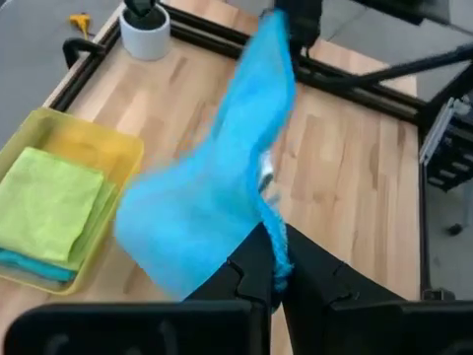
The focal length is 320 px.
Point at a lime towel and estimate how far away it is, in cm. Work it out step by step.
Location: (31, 220)
Endpoints: (17, 251), (52, 155)
Apparent size = √((52 − 17)² + (251 − 155)²) = 102 px
Physical size ≈ 14.4 cm
Distance = focal length × physical size / apparent size = 320 × 14.4 / 102 = 45.2 cm
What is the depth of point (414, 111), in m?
0.773
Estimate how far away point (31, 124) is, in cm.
50.5
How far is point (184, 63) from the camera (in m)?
0.705
